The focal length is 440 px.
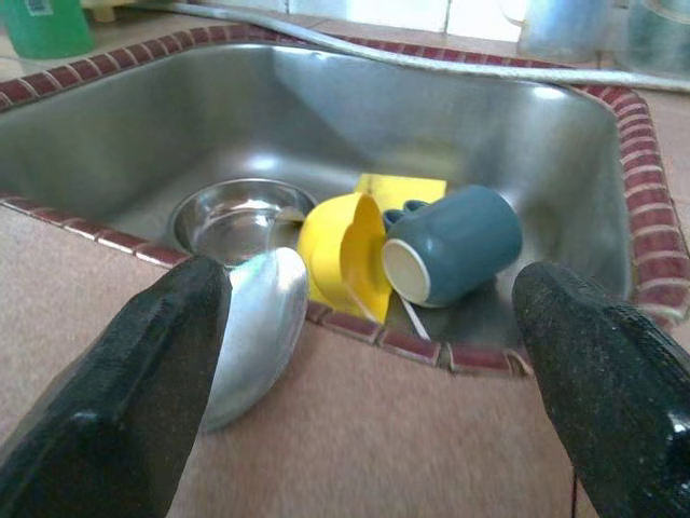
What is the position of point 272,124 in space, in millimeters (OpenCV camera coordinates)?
(-80, -144, 484)

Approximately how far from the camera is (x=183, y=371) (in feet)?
0.234

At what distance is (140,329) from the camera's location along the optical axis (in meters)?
0.066

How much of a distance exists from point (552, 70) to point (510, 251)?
0.148 m

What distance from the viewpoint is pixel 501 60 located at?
0.376 meters

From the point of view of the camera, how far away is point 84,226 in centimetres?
17.7

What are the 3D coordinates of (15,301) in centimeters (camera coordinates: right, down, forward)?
(-10.8, 1.6, 14.2)

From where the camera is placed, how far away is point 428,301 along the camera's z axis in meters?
0.328

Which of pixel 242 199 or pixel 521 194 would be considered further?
pixel 242 199

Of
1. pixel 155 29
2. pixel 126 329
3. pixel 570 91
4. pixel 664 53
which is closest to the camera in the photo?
pixel 126 329

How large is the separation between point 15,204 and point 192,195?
251 millimetres

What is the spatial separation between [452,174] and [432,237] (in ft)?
0.442

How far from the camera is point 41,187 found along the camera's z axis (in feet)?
1.069

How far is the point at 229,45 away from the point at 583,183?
36.1 centimetres

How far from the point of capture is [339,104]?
1.455 ft

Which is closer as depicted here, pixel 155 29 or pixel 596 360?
pixel 596 360

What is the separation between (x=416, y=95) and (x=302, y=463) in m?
0.367

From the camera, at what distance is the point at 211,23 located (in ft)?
1.518

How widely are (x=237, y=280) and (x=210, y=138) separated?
15.81 inches

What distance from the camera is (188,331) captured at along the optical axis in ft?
0.240

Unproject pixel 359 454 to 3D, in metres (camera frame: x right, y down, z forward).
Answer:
(0.004, 0.049, 0.104)

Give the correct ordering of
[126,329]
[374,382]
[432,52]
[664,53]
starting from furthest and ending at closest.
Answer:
1. [432,52]
2. [664,53]
3. [374,382]
4. [126,329]

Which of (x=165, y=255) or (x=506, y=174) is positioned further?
(x=506, y=174)
